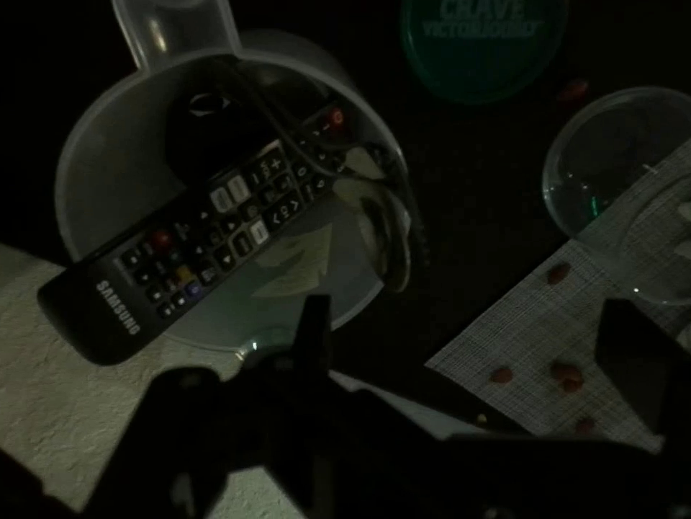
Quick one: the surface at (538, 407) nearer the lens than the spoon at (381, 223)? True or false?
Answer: false
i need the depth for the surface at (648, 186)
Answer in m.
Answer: roughly 0.316 metres
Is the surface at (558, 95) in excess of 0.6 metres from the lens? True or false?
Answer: false
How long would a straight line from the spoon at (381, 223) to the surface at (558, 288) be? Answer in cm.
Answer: roughly 20.5 centimetres
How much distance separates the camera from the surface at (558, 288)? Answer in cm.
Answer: roughly 35.8 centimetres
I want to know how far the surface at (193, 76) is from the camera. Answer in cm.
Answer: roughly 24.6 centimetres
